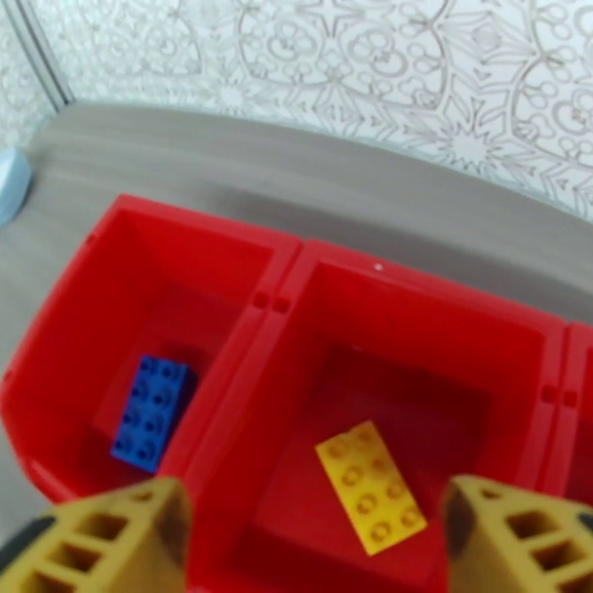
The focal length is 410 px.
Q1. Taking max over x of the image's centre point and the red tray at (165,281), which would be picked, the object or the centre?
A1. the centre

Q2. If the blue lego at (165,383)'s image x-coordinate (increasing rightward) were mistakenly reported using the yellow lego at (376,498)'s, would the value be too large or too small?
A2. too large

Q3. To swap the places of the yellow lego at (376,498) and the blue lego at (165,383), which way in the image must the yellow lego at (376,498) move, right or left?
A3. left

